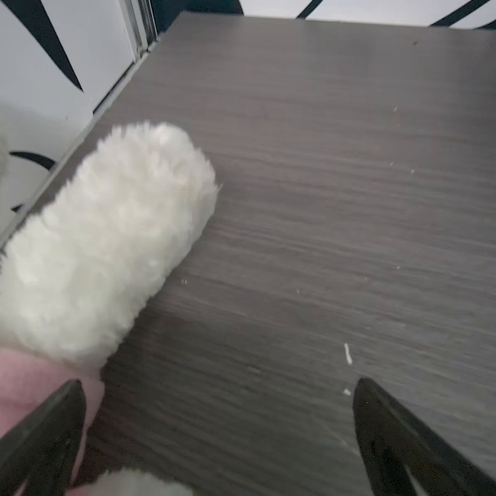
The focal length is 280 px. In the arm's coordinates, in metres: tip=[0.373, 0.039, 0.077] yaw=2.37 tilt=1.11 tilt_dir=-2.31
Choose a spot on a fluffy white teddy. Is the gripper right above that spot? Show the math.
Fluffy white teddy: at (106, 240)
Going straight down, the gripper lands at: (221, 414)
Offset right in the image ≈ -0.040 m
Offset up in the image ≈ 0.048 m
Image right, in the arm's axes = (cos(yaw), sin(yaw)) = (cos(2.37), sin(2.37)) = (-0.717, 0.697)
Image up, in the arm's axes = (-sin(yaw), cos(yaw)) = (-0.697, -0.717)
Move = offset right × image right + offset up × image up = -0.040 × (-0.717, 0.697) + 0.048 × (-0.697, -0.717) = (-0.005, -0.062) m
Goal = tip + move = (0.373, 0.039) + (-0.005, -0.062) = (0.368, -0.023) m
Length of the move = √((-0.005)² + (-0.062)²) = 0.062 m
Lined up (within 0.02 m)? 0.062 ≥ 0.02, so no
